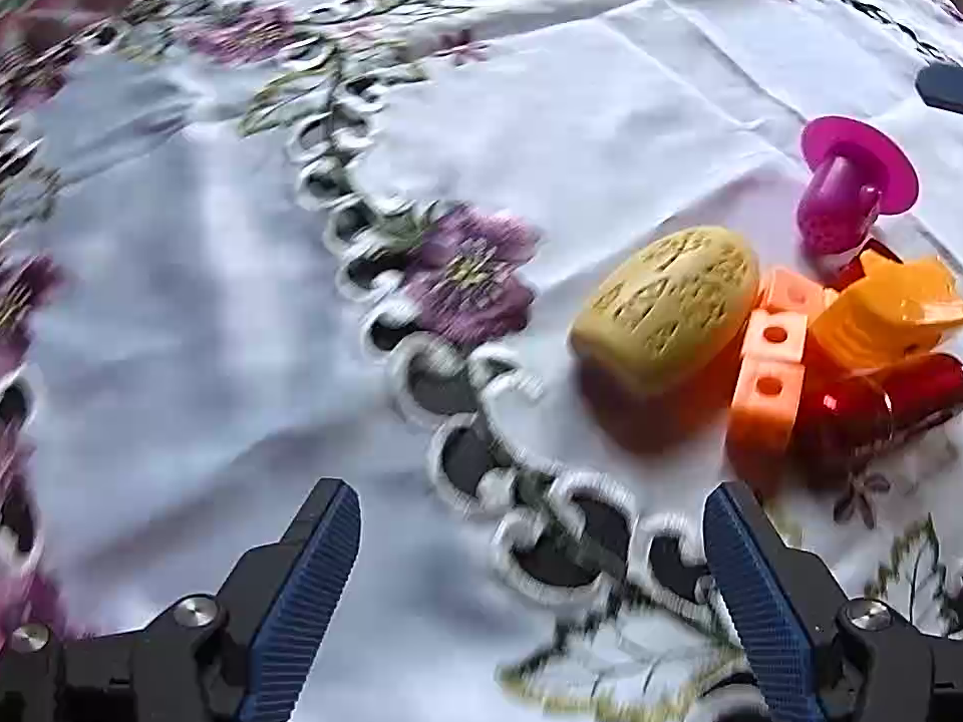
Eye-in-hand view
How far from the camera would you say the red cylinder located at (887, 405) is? ~16.5 cm
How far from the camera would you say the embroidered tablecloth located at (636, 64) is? ~30.2 cm
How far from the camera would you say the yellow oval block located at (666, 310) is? ~18.1 cm
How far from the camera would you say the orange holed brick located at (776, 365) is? ~17.7 cm
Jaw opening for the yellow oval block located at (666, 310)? ~4.3 cm
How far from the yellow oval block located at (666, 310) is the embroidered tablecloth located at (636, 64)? ~18.0 cm
